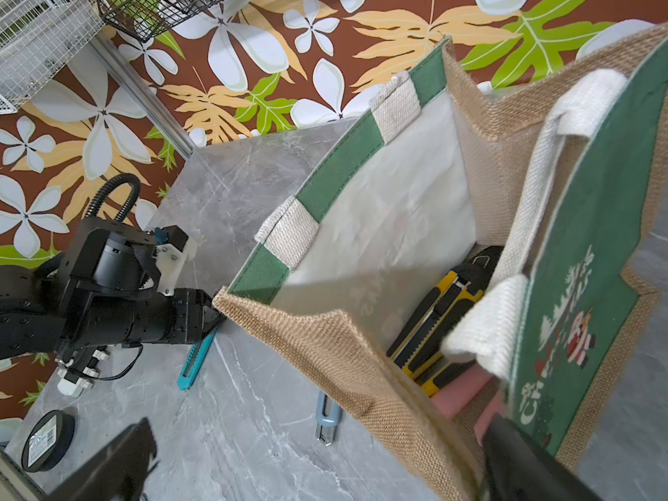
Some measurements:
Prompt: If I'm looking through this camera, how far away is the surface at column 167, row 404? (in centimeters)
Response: 46.1cm

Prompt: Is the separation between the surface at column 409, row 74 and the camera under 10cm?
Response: no

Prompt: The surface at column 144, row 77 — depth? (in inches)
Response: 30.3in

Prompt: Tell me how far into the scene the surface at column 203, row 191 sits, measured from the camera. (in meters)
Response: 0.741m

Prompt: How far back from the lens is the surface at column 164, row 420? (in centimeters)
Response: 44.9cm

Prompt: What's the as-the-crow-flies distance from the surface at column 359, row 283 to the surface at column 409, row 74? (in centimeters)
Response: 15.7cm

